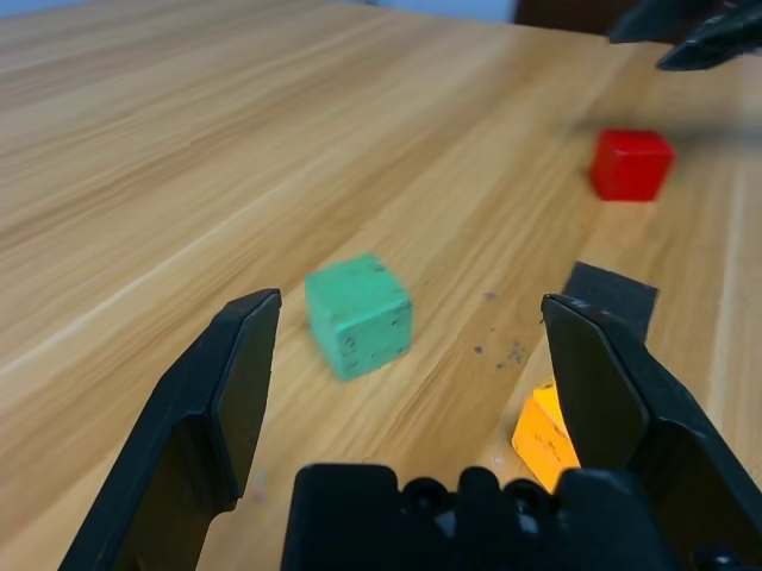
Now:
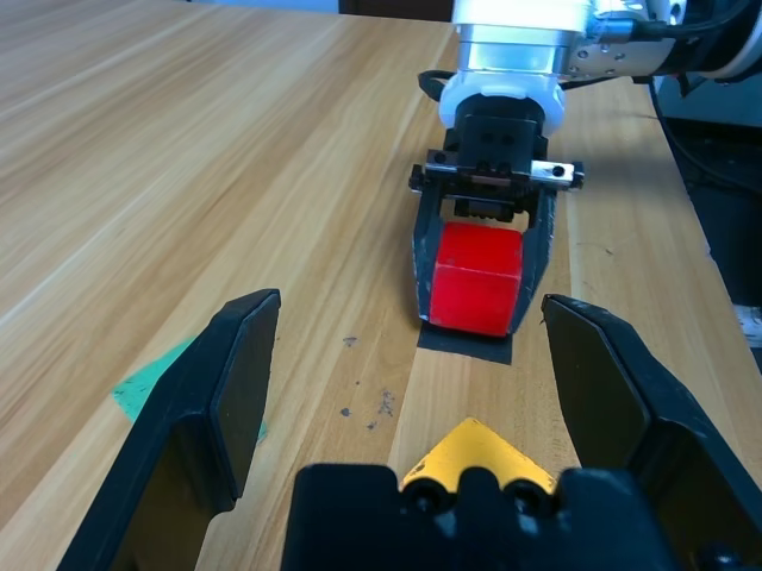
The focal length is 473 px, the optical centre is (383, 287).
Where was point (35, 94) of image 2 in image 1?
[249, 70]
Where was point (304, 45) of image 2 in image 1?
[478, 50]
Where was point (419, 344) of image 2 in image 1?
hidden
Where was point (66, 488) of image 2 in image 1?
hidden
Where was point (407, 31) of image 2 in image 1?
[583, 45]
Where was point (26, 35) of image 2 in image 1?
[248, 26]
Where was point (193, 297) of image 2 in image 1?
[358, 238]
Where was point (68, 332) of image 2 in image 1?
[259, 245]
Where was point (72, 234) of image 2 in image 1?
[268, 176]
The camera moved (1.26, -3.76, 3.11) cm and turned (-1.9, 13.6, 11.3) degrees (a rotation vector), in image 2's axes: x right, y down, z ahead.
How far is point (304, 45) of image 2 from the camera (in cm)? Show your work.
Same point in image 1: (478, 50)
Lens distortion: small
Corrected for the turn = (478, 50) rotated by (1.9, -13.6, -11.3) degrees = (316, 29)
Shift in y = 29 − 45 = -16 px
Pixels from centre = 29 − 287 = -258 px
Depth = (focal length × move down − pixels from centre × move ahead) ÷ shift = (473 × (-3.76) − (-258) × 3.11) ÷ (-16) = (-1778.48 − (-802.38)) ÷ (-16) = -976.1 ÷ (-16) = 61.0 cm
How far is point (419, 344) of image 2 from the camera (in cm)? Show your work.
Same point in image 1: hidden, so can't triangulate
Depth ≈ 24.4 cm
